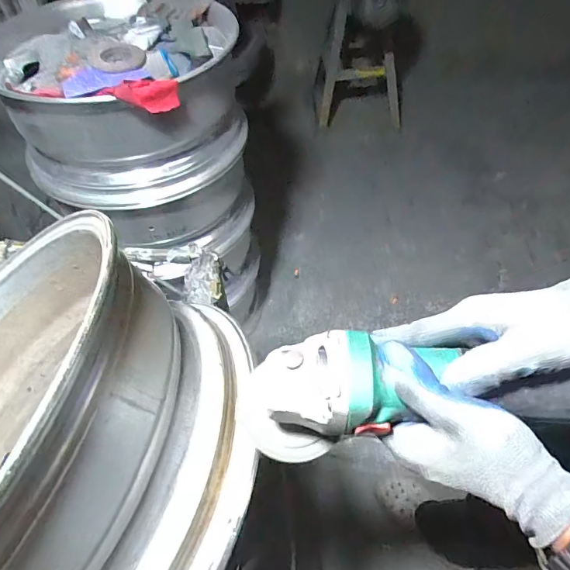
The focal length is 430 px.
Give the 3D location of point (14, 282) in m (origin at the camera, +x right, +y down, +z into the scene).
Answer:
(-0.335, -0.003, 0.530)

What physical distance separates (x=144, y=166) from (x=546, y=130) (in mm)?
1833

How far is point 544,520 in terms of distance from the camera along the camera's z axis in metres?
0.27

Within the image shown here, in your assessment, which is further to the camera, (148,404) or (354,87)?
(354,87)

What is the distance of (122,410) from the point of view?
308 millimetres

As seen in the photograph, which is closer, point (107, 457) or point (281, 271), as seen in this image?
point (107, 457)

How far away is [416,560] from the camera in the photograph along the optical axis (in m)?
0.99

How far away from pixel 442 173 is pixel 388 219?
639 mm

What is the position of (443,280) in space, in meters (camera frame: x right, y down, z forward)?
(0.561, -0.017, 1.519)

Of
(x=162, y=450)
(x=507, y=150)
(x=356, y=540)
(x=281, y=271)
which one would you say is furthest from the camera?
(x=507, y=150)

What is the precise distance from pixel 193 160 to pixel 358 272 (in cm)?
81.4

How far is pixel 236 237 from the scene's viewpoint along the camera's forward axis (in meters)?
1.07

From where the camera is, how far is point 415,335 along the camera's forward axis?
339 mm

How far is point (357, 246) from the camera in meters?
1.51

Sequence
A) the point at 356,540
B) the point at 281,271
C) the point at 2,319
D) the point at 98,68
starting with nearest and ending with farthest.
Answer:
1. the point at 2,319
2. the point at 98,68
3. the point at 356,540
4. the point at 281,271

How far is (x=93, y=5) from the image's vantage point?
875 millimetres

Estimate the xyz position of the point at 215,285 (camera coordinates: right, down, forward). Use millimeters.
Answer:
(-99, 1, 613)

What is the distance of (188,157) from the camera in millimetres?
827

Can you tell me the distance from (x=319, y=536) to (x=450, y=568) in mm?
298

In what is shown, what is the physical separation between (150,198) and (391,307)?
941mm

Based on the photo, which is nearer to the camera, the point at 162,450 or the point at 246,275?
the point at 162,450

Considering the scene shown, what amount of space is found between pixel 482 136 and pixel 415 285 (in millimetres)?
977

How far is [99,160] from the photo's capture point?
77.3 centimetres
